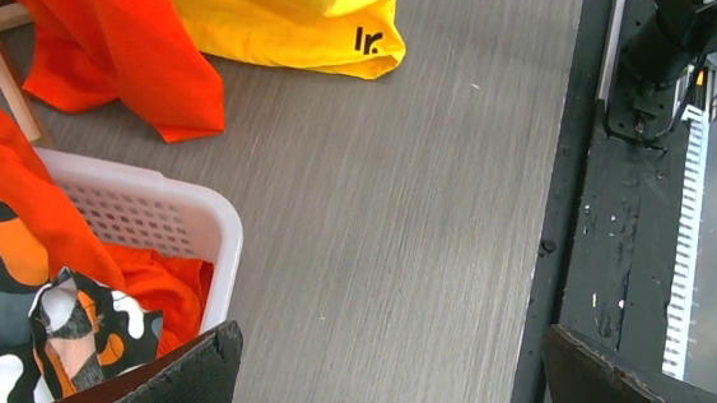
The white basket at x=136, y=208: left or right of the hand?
left
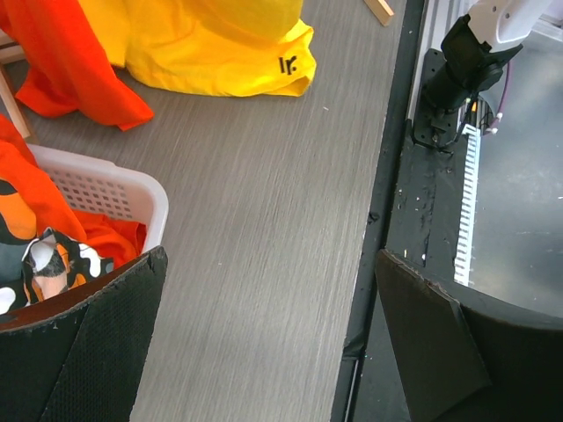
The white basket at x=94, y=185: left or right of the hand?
left
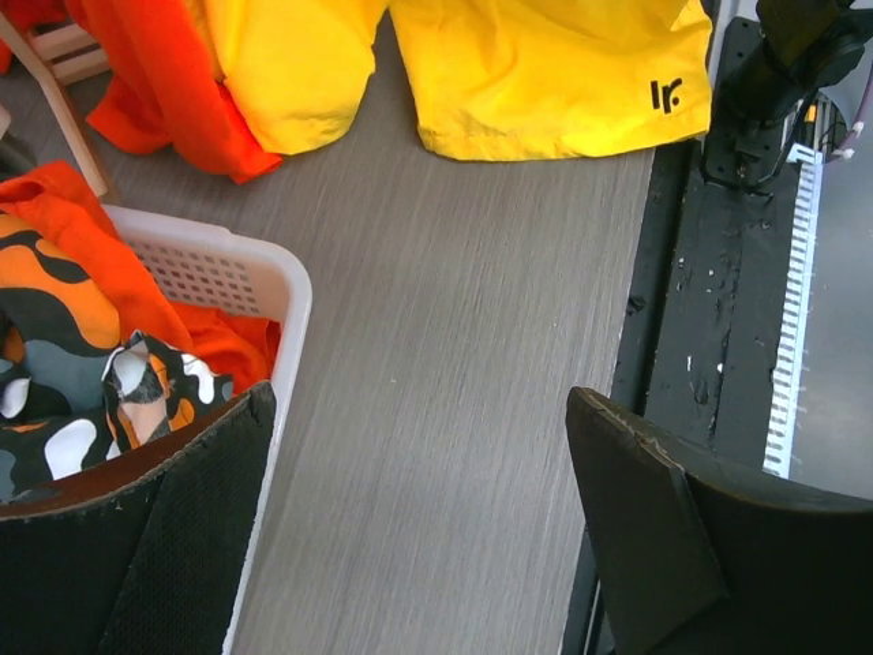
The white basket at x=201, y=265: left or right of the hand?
left
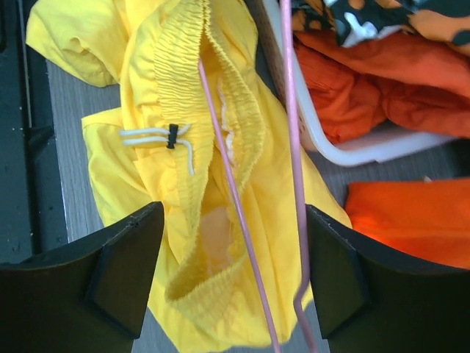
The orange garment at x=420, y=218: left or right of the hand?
right
